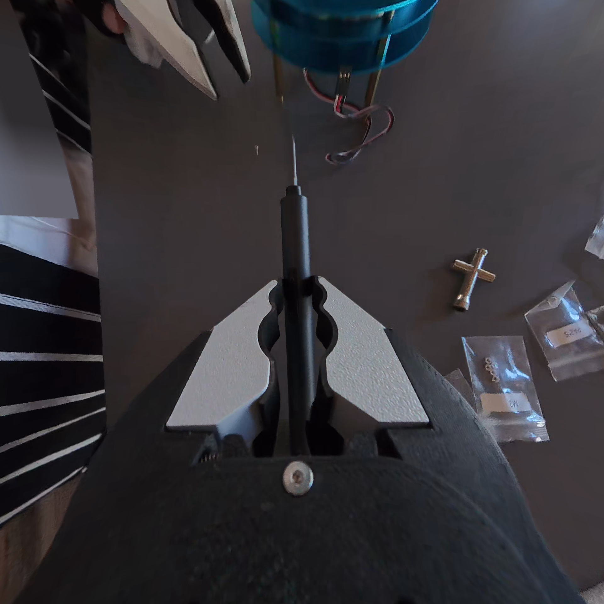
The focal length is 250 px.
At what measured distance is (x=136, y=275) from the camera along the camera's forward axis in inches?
7.00

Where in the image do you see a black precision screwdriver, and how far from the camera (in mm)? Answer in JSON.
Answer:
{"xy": [294, 235], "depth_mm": 140}

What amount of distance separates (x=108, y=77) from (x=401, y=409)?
32.7 centimetres

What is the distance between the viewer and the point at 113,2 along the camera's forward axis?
0.149 m

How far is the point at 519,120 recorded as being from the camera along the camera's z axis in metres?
0.202

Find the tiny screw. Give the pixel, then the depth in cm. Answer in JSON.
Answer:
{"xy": [257, 148], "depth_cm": 19.9}

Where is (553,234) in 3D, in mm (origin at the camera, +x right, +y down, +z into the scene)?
(180, -48, 181)

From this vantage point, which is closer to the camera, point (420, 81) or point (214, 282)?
point (214, 282)

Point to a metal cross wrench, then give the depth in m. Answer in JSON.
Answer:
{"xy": [472, 277], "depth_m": 0.167}

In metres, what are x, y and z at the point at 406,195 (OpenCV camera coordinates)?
(0.078, -0.080, 0.190)

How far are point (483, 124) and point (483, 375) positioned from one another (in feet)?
0.637

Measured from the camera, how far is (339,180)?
0.634 ft

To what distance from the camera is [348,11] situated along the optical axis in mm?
127

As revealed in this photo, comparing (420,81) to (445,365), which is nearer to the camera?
(445,365)

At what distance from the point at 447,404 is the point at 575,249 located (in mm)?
199

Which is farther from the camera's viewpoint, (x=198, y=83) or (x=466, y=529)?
(x=198, y=83)

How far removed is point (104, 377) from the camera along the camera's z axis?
163mm

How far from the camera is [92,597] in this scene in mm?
37

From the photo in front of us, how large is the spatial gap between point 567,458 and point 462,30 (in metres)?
0.338

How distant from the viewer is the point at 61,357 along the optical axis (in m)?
0.210
